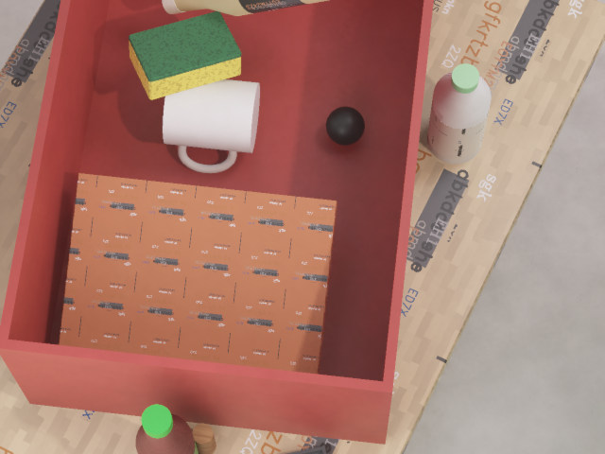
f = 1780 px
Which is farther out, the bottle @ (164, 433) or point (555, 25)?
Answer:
point (555, 25)
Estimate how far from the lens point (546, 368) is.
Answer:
9.2 ft
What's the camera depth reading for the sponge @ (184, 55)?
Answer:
6.5 ft
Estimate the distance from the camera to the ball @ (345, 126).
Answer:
6.7 ft
